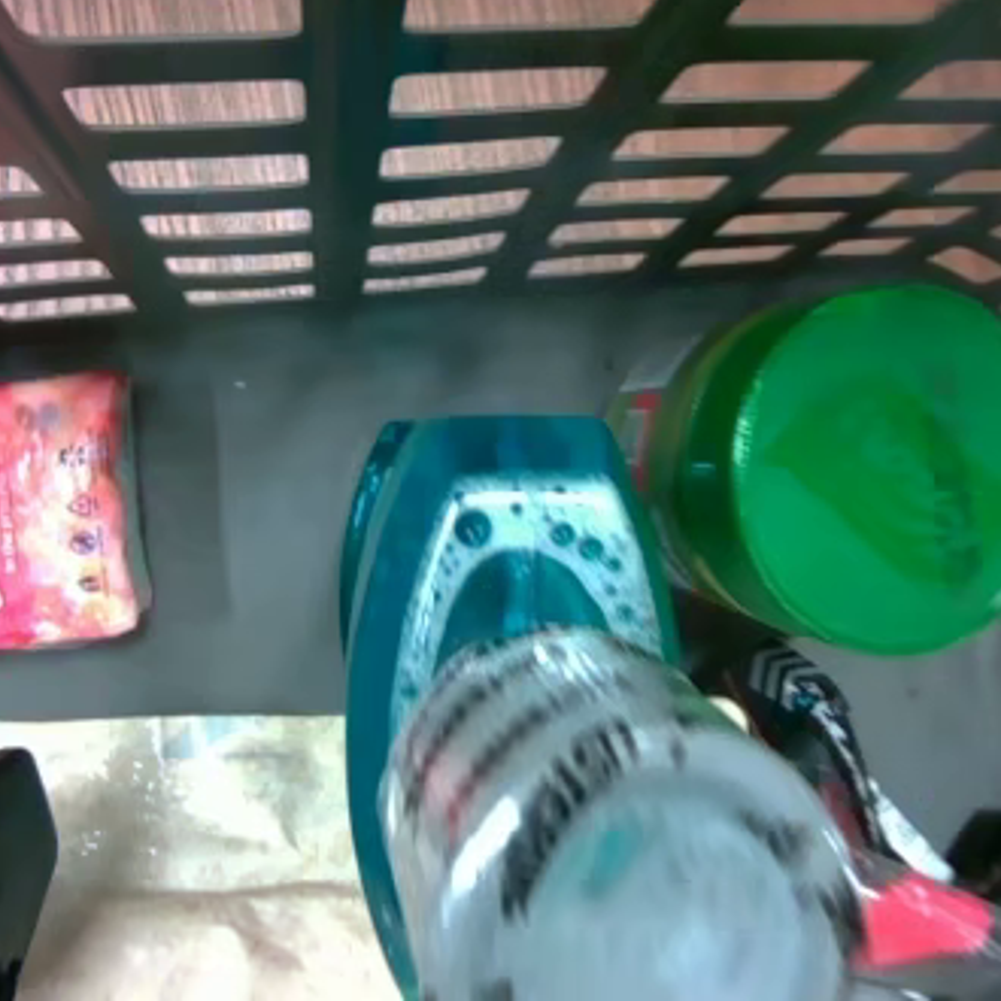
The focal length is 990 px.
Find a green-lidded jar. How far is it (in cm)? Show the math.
Position in the image: (838, 438)
Opposite edges: (787, 305), (928, 650)
Size in pixels = sqrt((928 - 787)**2 + (650 - 305)**2) = 373 px
Actual size ~ 6.5 cm
Depth = focal length * actual size / size in pixels = 990 * 6.5 / 373 = 17.3 cm
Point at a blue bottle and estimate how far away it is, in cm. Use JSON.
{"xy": [502, 547], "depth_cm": 10.3}
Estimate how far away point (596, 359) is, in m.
0.24
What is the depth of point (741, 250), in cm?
21.9
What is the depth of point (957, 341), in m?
0.17
